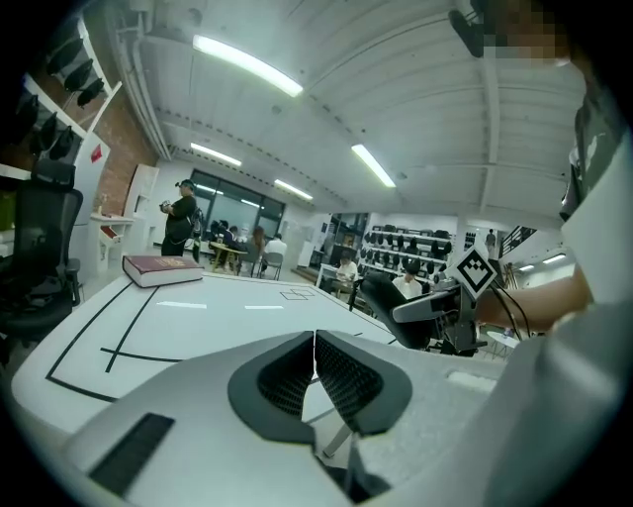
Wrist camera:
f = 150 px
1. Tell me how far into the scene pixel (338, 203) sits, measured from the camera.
4.71 m
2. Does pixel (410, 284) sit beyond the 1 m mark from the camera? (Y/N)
Y
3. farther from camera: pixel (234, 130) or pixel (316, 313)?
Pixel (234, 130)
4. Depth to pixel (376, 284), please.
0.24 m
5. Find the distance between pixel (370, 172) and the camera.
2.82 m
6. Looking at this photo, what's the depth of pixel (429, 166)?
1.97 m
